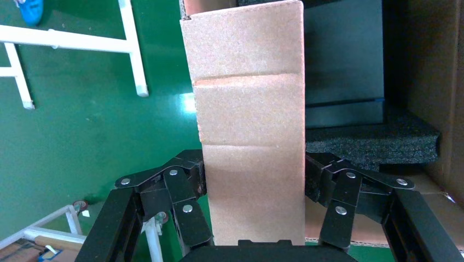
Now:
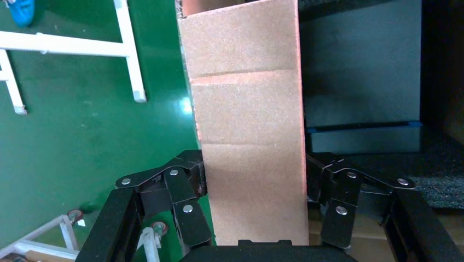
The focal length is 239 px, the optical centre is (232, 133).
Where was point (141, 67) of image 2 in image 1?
[144, 63]
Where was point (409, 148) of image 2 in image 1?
[374, 120]
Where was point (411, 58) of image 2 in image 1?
[375, 44]
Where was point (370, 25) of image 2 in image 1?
[341, 17]
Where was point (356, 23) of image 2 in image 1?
[330, 15]
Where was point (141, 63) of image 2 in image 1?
[144, 59]
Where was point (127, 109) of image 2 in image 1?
[130, 104]
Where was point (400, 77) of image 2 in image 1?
[367, 61]
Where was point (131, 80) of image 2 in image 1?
[133, 75]
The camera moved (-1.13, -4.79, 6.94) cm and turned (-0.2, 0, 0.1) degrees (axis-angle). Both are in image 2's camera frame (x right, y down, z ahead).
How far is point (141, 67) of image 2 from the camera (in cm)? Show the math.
In image 1: (144, 63)
Lens distortion: small
With the camera's turn undone = (144, 63) rotated by (0.2, 0, -0.1) degrees = (144, 62)
Disparity in y = 62 − 67 = -5 px, too small to triangulate
Estimated depth ≈ 129.9 cm
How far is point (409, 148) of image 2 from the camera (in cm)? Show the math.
In image 1: (374, 120)
Lens distortion: small
With the camera's turn undone = (374, 120) rotated by (0.2, 0, -0.1) degrees = (374, 119)
Disparity in x = 374 − 409 = -35 px
Pixels from centre = 374 − 232 = 142 px
Depth = (focal length × move right − pixels from centre × move ahead) ÷ disparity = (239 × (-1.13) − 142 × 6.94) ÷ (-35) = (-270.07 − 985.48) ÷ (-35) = -1255.55 ÷ (-35) = 35.9 cm
